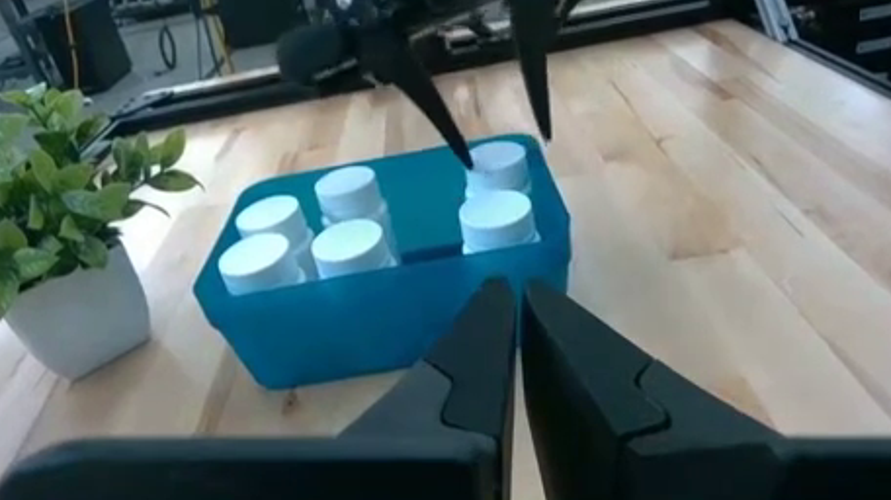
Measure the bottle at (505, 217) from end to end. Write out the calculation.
Actual size ≈ 3.5 cm
Edges: (461, 226), (532, 213)
Size in the image = √((532 - 461)² + (226 - 213)²) = 72 px
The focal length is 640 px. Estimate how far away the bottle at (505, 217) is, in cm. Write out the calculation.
Depth = focal length · actual size / size in the image = 640 · 3.5 / 72 = 31.1 cm
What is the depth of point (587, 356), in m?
0.075
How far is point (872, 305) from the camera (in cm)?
31.1
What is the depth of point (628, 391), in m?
0.066
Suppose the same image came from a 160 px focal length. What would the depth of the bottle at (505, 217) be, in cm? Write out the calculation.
Depth = focal length · actual size / size in the image = 160 · 3.5 / 72 = 7.8 cm
